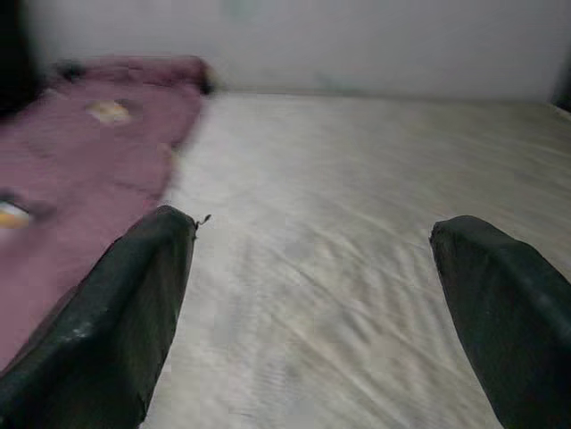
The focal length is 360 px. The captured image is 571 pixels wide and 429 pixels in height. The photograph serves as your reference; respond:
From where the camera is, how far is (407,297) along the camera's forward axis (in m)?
0.516

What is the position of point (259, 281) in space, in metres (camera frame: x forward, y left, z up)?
(0.530, 0.039, -0.104)

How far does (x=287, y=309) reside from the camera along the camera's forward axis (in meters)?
0.490

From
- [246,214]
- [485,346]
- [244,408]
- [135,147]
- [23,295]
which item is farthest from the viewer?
[135,147]

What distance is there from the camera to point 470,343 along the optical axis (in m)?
0.084

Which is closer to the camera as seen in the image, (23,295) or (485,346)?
(485,346)

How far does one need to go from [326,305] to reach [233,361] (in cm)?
14.7

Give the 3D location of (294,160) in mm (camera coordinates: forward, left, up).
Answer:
(852, -21, 118)

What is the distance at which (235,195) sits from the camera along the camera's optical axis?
28.47 inches

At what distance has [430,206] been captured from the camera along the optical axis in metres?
0.713

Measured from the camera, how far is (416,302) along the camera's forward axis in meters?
0.509

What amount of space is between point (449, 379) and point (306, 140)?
2.184 ft

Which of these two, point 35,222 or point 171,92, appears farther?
point 171,92

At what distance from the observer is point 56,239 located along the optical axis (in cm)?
54.6

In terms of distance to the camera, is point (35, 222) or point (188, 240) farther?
point (35, 222)

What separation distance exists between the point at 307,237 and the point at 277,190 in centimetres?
15.8

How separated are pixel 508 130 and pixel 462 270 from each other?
1182 millimetres

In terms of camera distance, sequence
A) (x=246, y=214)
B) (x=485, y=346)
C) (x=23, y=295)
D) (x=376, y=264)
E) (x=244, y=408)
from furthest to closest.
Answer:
(x=246, y=214) → (x=376, y=264) → (x=23, y=295) → (x=244, y=408) → (x=485, y=346)

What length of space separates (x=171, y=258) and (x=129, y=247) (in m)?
0.011

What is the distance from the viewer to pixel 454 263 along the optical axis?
3.59 inches

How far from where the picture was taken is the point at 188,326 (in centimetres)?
46.3

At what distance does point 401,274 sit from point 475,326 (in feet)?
1.624

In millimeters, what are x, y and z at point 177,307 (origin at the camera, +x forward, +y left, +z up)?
(89, 27, -23)
